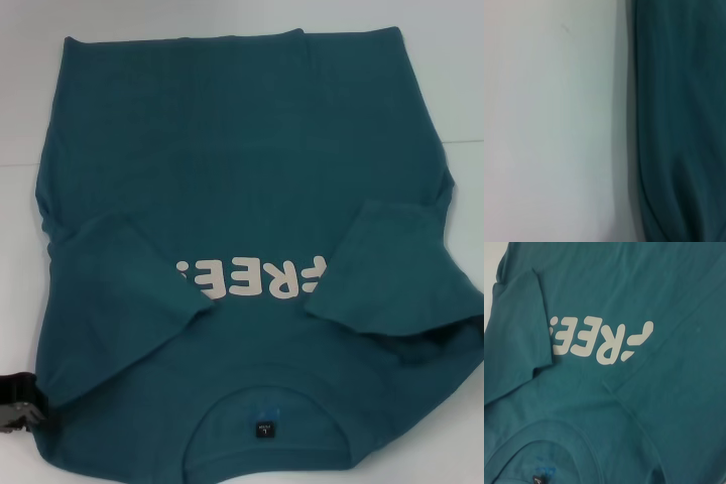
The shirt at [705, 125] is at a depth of 22.1 cm.
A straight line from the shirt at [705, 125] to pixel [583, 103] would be 9.1 cm long.
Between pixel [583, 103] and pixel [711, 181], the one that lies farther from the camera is pixel [711, 181].
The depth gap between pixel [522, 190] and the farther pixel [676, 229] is 3.6 cm.
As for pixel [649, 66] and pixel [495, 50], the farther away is pixel [649, 66].
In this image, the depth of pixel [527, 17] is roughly 17.1 cm.
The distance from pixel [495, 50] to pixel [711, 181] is 15.6 cm.
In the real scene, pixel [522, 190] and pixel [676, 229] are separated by 9.4 cm, point to point.
